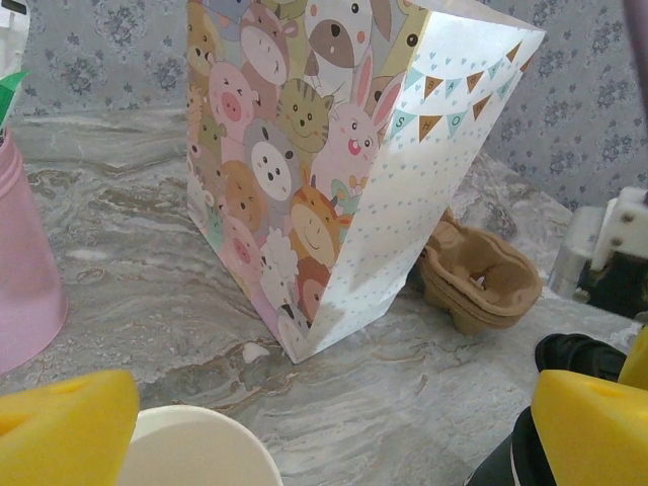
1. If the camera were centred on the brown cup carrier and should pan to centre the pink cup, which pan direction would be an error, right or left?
right
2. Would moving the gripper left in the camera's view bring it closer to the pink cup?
yes
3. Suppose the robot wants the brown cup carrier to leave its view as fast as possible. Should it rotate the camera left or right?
left
